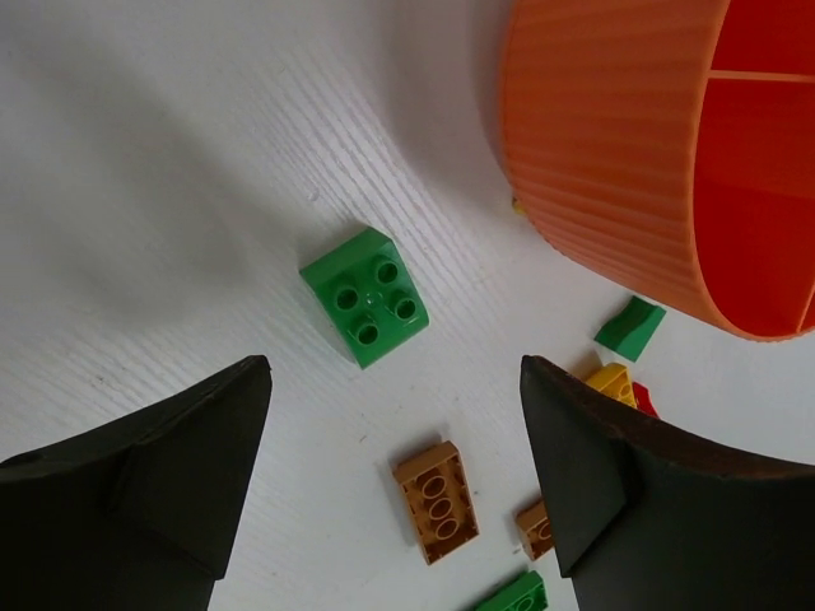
To get the orange divided bowl seen at column 657, row 117 more centred, should the arm rotate the camera a bit left?
no

A hand reaching in from which edge of the photo is more likely to knock the orange divided bowl seen at column 657, row 117, right or left?
right

